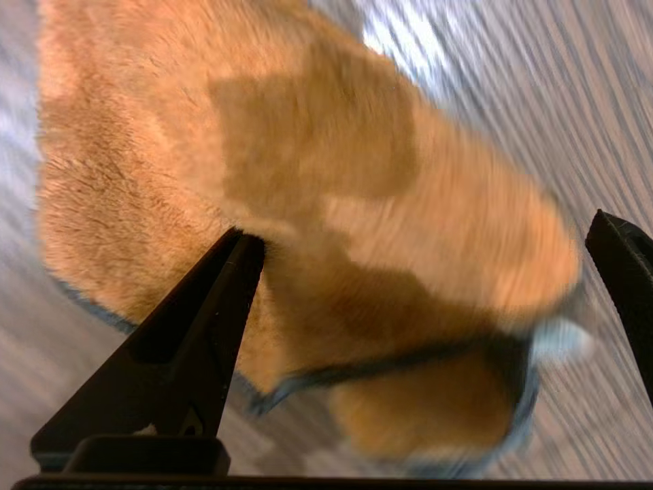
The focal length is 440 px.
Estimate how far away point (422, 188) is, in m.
0.135
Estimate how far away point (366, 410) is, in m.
0.155
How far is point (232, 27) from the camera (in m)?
0.116
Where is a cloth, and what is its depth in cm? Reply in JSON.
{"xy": [313, 224], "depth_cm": 12.4}
